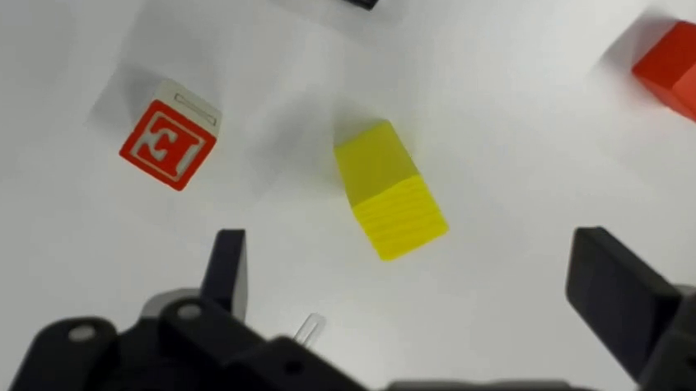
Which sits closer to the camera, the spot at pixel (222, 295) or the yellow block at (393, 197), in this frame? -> The spot at pixel (222, 295) is closest.
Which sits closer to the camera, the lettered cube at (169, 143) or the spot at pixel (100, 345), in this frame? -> The spot at pixel (100, 345) is closest.
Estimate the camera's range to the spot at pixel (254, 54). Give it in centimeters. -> The spot at pixel (254, 54) sits about 24.5 centimeters away.
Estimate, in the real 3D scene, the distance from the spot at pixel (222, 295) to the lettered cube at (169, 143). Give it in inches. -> About 4.6 inches apart.
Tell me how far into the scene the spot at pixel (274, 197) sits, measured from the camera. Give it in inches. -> It's about 10.9 inches away.
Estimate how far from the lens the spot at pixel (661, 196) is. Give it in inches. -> Around 12.0 inches.
